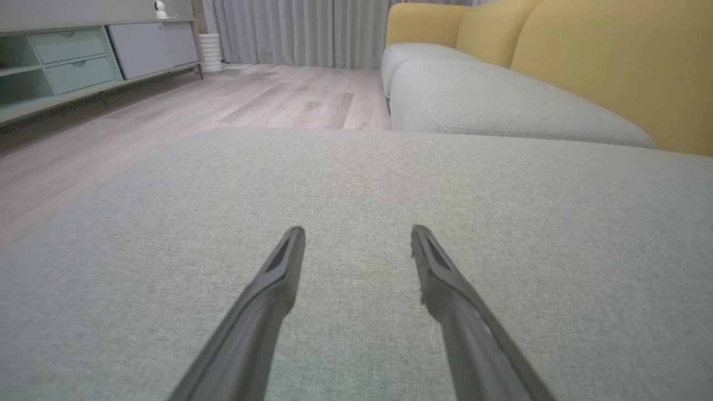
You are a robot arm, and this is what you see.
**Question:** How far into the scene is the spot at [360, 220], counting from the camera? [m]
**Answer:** 0.225 m

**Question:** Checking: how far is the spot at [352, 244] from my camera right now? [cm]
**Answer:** 20.3 cm

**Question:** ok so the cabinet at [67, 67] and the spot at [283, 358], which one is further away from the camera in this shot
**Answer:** the cabinet at [67, 67]

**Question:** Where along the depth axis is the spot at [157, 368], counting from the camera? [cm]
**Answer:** 13.8 cm

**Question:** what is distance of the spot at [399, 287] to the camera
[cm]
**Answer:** 17.5 cm

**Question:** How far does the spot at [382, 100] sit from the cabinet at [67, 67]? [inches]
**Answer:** 74.1 in

